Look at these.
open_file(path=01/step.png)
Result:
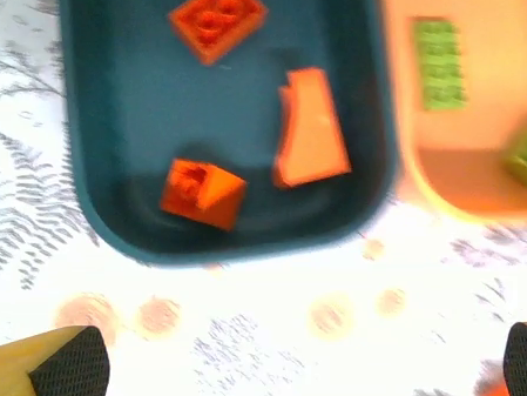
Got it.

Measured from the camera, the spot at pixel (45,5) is 28.7 centimeters away.
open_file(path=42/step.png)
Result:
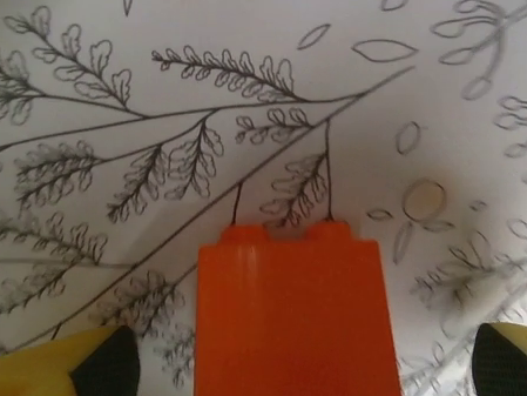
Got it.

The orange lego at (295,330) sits 7.3 centimeters from the camera.
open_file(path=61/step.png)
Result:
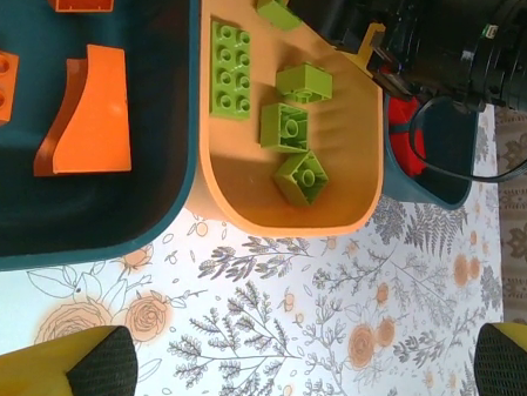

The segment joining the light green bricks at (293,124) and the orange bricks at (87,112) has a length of 15.6 centimeters.
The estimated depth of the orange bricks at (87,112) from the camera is 22.7 centimeters.
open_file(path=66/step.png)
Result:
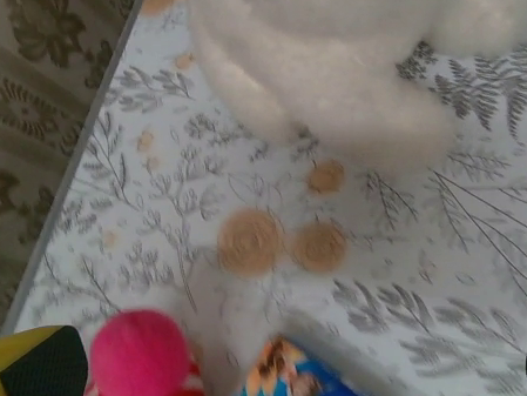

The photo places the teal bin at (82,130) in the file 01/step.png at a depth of 22.5 centimeters.
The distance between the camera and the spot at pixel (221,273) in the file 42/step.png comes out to 7.6 centimeters.
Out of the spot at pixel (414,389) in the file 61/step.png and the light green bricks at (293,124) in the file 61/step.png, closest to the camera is the light green bricks at (293,124) in the file 61/step.png.
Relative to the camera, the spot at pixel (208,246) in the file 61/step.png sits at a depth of 31.3 centimeters.
